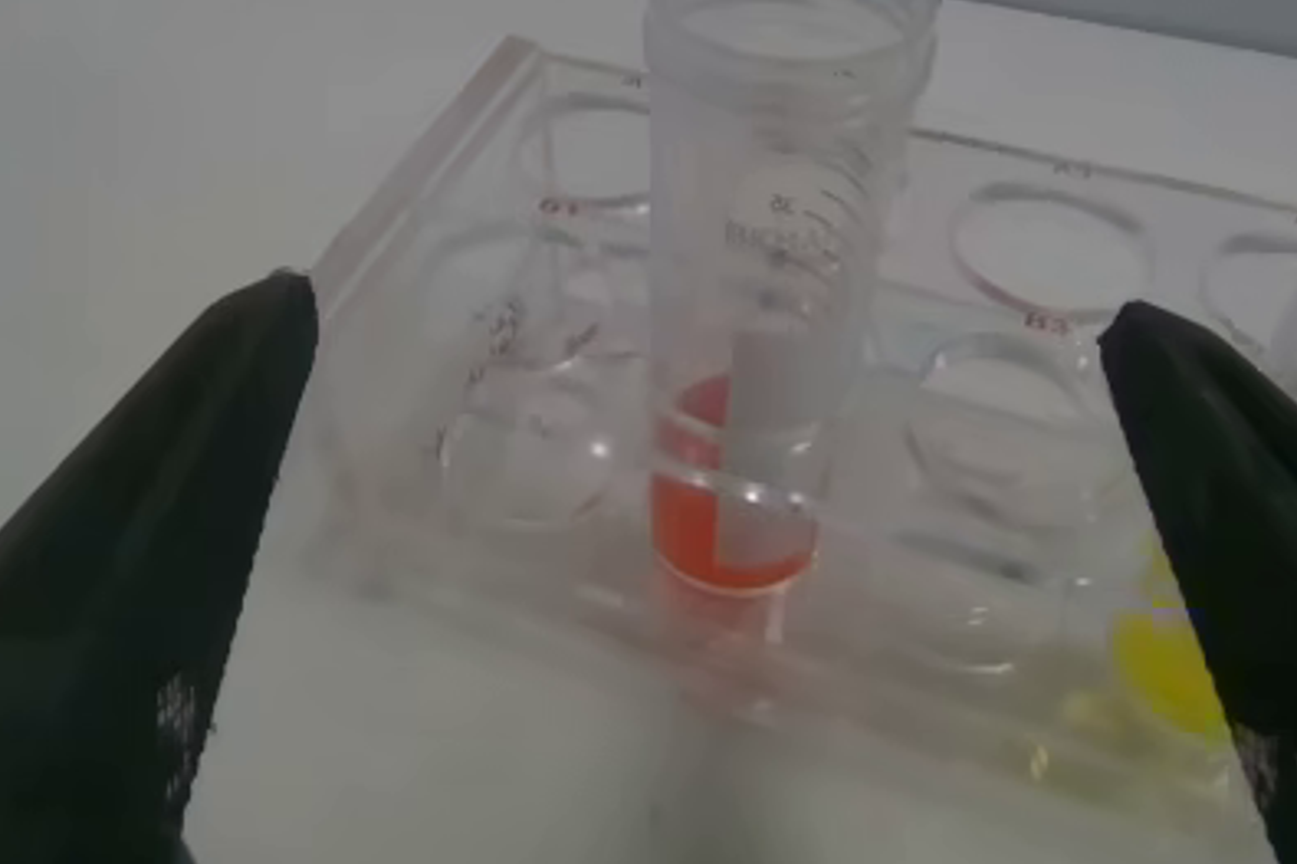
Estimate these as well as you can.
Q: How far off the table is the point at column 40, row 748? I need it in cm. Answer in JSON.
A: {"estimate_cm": 11}
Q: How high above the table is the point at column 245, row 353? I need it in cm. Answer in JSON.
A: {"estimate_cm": 10}
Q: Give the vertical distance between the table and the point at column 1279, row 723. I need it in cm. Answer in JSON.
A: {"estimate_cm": 9}
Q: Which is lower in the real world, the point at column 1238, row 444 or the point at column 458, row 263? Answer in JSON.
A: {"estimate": "point at column 458, row 263"}
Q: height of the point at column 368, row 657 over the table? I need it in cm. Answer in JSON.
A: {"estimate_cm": 0}
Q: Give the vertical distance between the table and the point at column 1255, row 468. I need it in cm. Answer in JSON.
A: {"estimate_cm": 10}
